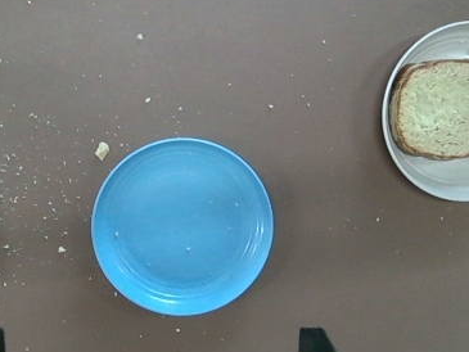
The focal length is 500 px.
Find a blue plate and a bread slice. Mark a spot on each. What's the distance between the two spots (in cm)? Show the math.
Blue plate: at (183, 215), depth ≈ 55.8 cm
Bread slice: at (451, 105), depth ≈ 54.1 cm
Gap in the image plane ≈ 31.7 cm
Depth gap = 55.8 - 54.1 = 1.7 cm
Total distance = sqrt(gap in the image plane^2 + depth gap^2) = sqrt(31.7^2 + 1.7^2) = 31.7 cm
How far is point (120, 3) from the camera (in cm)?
53.9
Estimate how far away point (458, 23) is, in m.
0.536
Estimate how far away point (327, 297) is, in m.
0.580
